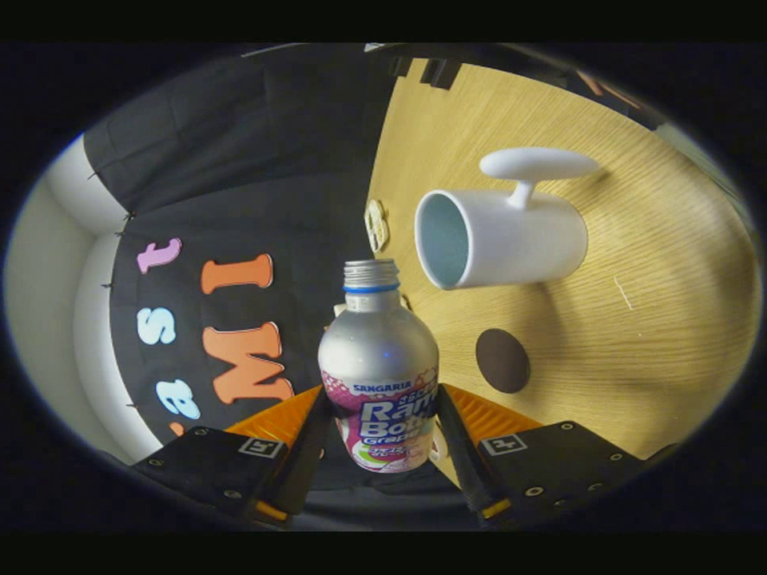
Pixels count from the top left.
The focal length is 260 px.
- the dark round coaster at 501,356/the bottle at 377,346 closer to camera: bottle
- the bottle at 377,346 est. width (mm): 54
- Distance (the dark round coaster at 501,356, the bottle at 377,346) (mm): 185
